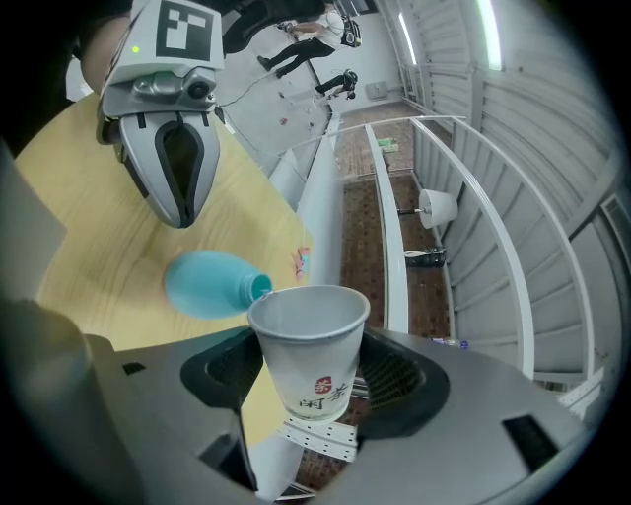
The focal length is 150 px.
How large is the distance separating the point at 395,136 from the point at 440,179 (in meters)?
1.974

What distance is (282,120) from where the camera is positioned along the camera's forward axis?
1.587 m

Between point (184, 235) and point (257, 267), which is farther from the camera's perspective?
point (257, 267)

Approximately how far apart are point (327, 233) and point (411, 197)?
3.355ft

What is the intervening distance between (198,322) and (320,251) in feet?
2.444

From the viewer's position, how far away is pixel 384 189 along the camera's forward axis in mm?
596

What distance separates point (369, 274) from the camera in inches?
43.26

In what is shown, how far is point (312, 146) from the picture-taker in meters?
2.330

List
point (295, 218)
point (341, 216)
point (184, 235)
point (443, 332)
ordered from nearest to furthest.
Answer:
point (184, 235) → point (295, 218) → point (443, 332) → point (341, 216)

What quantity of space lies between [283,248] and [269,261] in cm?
6.2

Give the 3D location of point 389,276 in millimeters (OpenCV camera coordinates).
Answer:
(232, 71, 417)

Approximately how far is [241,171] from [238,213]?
0.091 meters

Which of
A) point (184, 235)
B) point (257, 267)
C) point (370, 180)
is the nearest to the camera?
point (184, 235)

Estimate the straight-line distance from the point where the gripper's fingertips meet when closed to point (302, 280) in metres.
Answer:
0.335

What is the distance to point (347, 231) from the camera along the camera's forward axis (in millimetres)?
1392

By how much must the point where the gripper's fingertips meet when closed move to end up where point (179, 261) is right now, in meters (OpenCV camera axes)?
(-0.137, -0.044, 0.024)

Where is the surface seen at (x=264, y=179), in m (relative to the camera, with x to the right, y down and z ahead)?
(-0.113, -0.174, 0.320)

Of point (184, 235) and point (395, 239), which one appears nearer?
point (184, 235)

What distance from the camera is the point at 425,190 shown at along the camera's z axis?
65.4 cm

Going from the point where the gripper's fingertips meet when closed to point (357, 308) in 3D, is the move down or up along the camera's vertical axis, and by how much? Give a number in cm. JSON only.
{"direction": "up", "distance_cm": 1.9}

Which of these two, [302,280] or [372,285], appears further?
[372,285]

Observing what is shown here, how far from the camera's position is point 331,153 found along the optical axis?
4.370 feet

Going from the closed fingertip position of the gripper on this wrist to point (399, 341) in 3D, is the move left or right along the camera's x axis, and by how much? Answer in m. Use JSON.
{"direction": "right", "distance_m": 0.049}

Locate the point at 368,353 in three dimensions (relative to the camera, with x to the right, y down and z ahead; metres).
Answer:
(0.032, 0.059, 0.074)

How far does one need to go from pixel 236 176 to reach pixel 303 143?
1.535 meters

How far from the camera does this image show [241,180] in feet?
0.845

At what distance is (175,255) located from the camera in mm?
154
